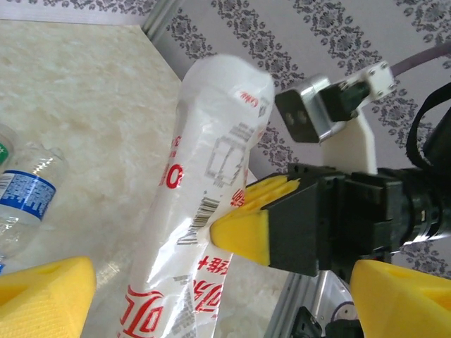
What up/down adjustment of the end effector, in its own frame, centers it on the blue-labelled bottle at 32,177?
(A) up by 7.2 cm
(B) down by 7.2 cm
B
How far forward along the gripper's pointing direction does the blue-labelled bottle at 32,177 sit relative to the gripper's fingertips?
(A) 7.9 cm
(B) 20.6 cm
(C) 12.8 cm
B
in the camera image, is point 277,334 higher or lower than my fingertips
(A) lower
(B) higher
A
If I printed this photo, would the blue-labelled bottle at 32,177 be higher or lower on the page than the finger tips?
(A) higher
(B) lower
A
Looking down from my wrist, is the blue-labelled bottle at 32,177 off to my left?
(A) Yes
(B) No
A
